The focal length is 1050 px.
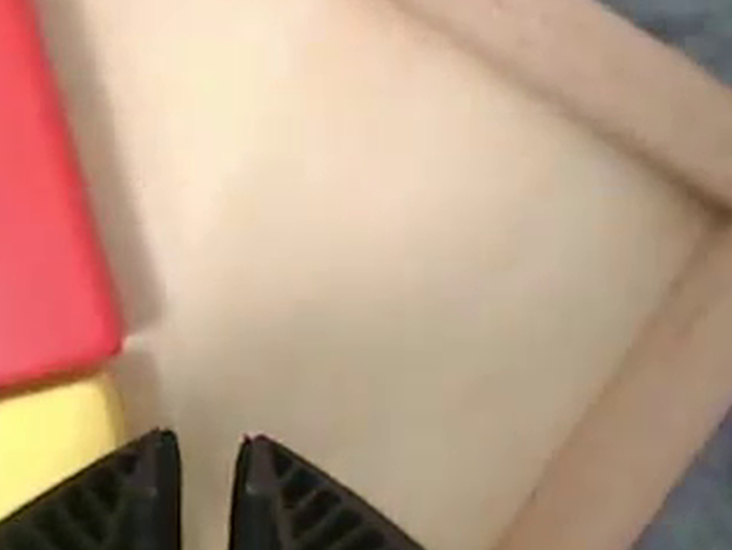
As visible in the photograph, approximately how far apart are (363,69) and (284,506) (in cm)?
5.0

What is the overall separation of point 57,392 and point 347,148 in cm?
4.3

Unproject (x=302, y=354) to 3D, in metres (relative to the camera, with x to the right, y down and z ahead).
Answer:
(-0.008, 0.010, 0.126)

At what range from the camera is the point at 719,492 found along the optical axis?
13.8cm

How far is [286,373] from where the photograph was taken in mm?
126

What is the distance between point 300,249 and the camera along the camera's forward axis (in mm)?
125

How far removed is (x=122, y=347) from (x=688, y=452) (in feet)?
0.224

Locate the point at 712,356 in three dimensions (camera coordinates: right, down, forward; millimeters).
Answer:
(40, 10, 128)

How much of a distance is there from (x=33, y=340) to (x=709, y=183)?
7.8 centimetres

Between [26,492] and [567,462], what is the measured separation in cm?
6.5

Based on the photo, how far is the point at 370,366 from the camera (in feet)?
0.419

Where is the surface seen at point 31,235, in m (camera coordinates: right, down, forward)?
(-0.036, -0.004, 0.111)

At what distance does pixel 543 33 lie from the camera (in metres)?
0.119

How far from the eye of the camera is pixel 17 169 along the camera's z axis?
11.0cm

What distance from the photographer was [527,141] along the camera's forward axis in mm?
126

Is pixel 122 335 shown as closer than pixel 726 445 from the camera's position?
Yes

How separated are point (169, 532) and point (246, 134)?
1.81 inches

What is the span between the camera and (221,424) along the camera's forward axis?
12.6cm

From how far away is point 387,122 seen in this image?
12.4cm
